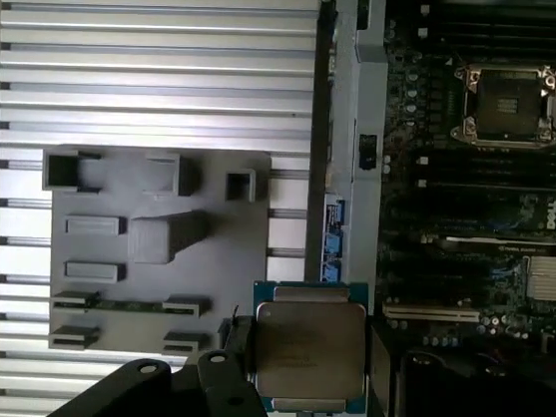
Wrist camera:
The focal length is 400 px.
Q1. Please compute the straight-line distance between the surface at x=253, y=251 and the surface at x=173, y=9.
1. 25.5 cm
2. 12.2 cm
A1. 1

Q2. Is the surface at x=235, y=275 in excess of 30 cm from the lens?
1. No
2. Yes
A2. 2

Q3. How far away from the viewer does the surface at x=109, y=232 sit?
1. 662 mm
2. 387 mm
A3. 2

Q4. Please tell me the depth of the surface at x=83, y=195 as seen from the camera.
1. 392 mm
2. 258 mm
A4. 1

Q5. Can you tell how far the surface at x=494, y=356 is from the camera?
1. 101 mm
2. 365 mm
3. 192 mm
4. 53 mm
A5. 2

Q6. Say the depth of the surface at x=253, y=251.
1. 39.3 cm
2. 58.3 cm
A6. 1

